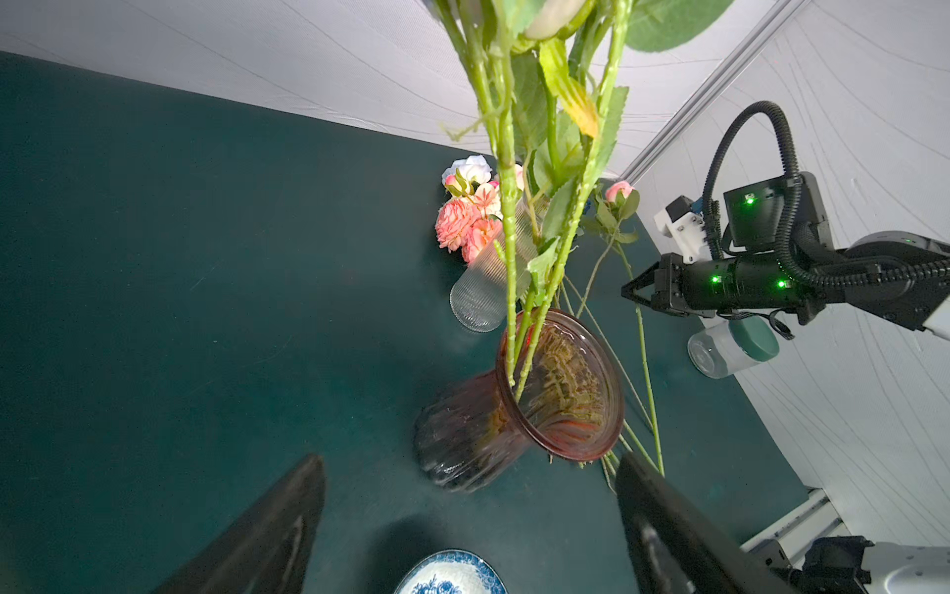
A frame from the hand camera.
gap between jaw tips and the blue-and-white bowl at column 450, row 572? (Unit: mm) It measures 269 mm.
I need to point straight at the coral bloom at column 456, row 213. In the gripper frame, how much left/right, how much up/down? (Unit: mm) In the tool frame, pointing the fingers straight at the coral bloom at column 456, row 213 calls for a shift of 18 mm to the left and 35 mm down.
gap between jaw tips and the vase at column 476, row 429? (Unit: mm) It measures 182 mm.
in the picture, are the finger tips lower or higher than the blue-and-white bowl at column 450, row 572 The finger tips are higher in the picture.
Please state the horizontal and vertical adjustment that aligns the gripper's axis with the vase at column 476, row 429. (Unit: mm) The alignment correction needed for the vase at column 476, row 429 in the tool frame is 5 mm to the right and 129 mm down.
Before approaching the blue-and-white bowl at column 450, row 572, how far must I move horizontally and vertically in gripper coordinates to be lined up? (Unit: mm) The gripper should go 17 mm to the left and 252 mm down.
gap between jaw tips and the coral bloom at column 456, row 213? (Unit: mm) It measures 404 mm.
